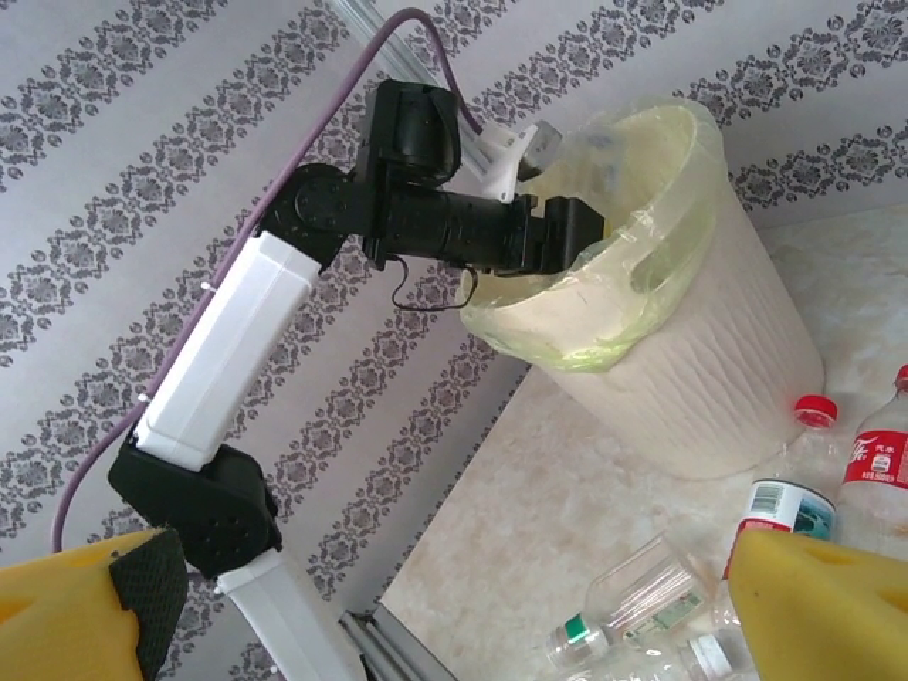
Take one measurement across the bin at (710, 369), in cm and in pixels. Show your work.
Actual span ≈ 22.8 cm
Edges: (588, 409), (738, 200)
Span in pixels = √((738 − 588)² + (409 − 200)²) = 257 px
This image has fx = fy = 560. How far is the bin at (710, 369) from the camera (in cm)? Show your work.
Distance = focal length × actual span / span in pixels = 560 × 22.8 / 257 = 49.7 cm
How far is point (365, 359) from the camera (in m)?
0.886
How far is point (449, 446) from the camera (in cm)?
96.2
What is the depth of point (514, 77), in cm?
81.5
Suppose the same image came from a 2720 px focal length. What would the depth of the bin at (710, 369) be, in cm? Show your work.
Distance = focal length × actual span / span in pixels = 2720 × 22.8 / 257 = 241.3 cm
